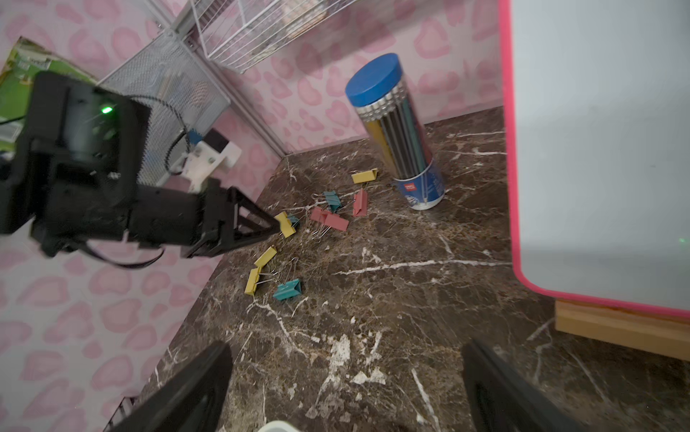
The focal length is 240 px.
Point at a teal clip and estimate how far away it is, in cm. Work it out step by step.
Position in the image: (291, 288)
Opposite edges: (273, 294), (300, 285)
Span in pixels = √((300 − 273)² + (294 − 285)²) = 28 px
Actual span ≈ 5.2 cm
Distance from the camera = focal length × actual span ÷ span in pixels = 240 × 5.2 ÷ 28 = 44.6 cm
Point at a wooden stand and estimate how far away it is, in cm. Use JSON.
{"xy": [624, 321], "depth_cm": 16.9}
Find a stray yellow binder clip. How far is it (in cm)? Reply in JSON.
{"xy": [250, 290], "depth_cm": 49.2}
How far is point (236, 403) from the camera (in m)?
0.384
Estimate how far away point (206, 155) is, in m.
0.292
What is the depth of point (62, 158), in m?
0.188
